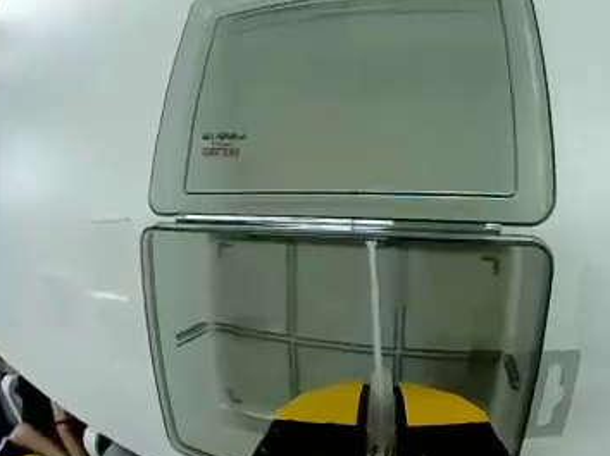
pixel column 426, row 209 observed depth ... 12 centimeters.
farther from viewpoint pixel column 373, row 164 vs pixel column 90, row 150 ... Pixel column 90, row 150.
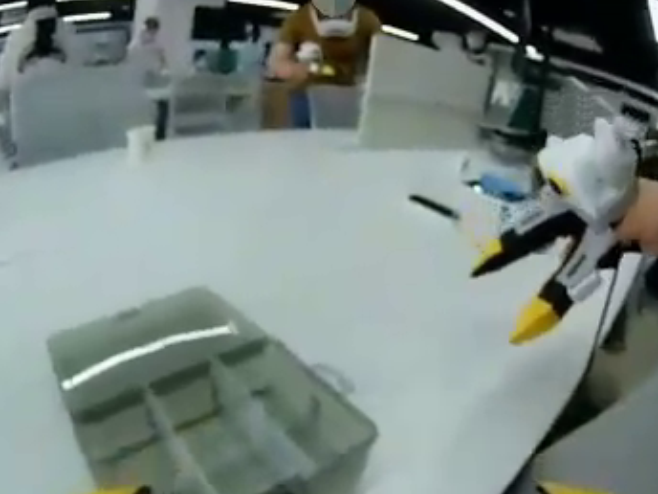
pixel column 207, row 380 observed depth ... 27 centimeters.
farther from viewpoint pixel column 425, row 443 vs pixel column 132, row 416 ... Pixel column 425, row 443.
